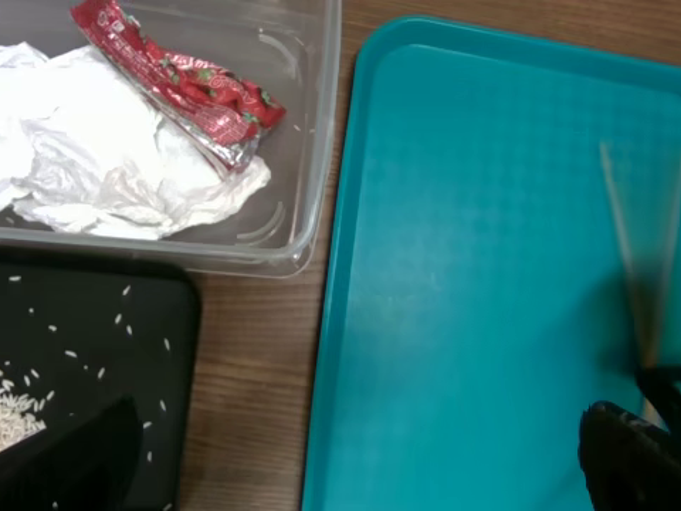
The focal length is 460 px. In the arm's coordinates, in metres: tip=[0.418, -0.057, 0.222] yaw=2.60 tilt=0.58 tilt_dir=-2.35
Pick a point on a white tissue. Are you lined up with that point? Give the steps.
White tissue: at (67, 151)
Going straight down, the gripper lands at: (309, 341)
Offset right in the picture ≈ -0.150 m
Offset up in the picture ≈ 0.116 m
Picture right, in the arm's axes = (cos(yaw), sin(yaw)) = (cos(2.60), sin(2.60)) = (-0.857, 0.516)
Picture up, in the arm's axes = (-sin(yaw), cos(yaw)) = (-0.516, -0.857)
Move = offset right × picture right + offset up × picture up = -0.150 × (-0.857, 0.516) + 0.116 × (-0.516, -0.857) = (0.069, -0.177) m
New position = tip + move = (0.418, -0.057) + (0.069, -0.177) = (0.487, -0.234) m
Distance to move = √(0.069² + (-0.177)²) = 0.190 m
Lined up (within 0.02 m)? 0.190 ≥ 0.02, so no
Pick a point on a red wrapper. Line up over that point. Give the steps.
Red wrapper: at (224, 111)
Going straight down, the gripper lands at: (309, 341)
Offset right in the picture ≈ -0.057 m
Offset up in the picture ≈ 0.143 m
Picture right, in the arm's axes = (cos(yaw), sin(yaw)) = (cos(2.60), sin(2.60)) = (-0.857, 0.516)
Picture up, in the arm's axes = (-sin(yaw), cos(yaw)) = (-0.516, -0.857)
Move = offset right × picture right + offset up × picture up = -0.057 × (-0.857, 0.516) + 0.143 × (-0.516, -0.857) = (-0.025, -0.152) m
New position = tip + move = (0.418, -0.057) + (-0.025, -0.152) = (0.393, -0.209) m
Distance to move = √((-0.025)² + (-0.152)²) = 0.154 m
Lined up before the move (within 0.02 m)? 0.154 ≥ 0.02, so no
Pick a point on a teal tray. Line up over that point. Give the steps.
Teal tray: at (518, 240)
Going straight down, the gripper lands at: (309, 341)
Offset right in the picture ≈ 0.154 m
Offset up in the picture ≈ 0.074 m
Picture right, in the arm's axes = (cos(yaw), sin(yaw)) = (cos(2.60), sin(2.60)) = (-0.857, 0.516)
Picture up, in the arm's axes = (-sin(yaw), cos(yaw)) = (-0.516, -0.857)
Move = offset right × picture right + offset up × picture up = 0.154 × (-0.857, 0.516) + 0.074 × (-0.516, -0.857) = (-0.170, 0.016) m
New position = tip + move = (0.418, -0.057) + (-0.170, 0.016) = (0.248, -0.041) m
Distance to move = √((-0.170)² + 0.016²) = 0.171 m
Lined up before the move (within 0.02 m)? 0.171 ≥ 0.02, so no
